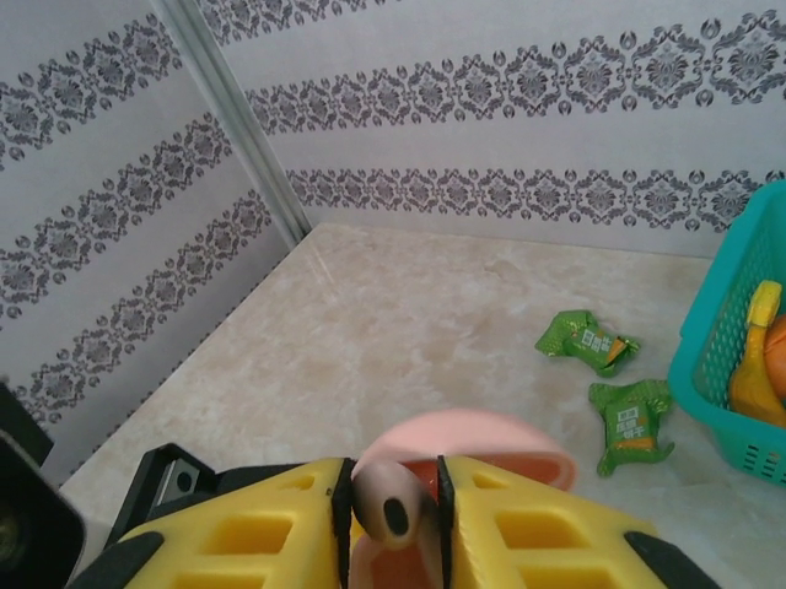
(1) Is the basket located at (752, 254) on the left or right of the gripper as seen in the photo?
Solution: Right
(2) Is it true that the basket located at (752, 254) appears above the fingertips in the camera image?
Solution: Yes
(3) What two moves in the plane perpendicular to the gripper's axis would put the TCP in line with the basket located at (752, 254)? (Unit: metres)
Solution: 0.285 metres to the right, 0.060 metres down
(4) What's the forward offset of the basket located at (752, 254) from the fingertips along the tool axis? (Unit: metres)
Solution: Roughly 0.287 metres
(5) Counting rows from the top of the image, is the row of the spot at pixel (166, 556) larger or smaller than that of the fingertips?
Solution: Larger
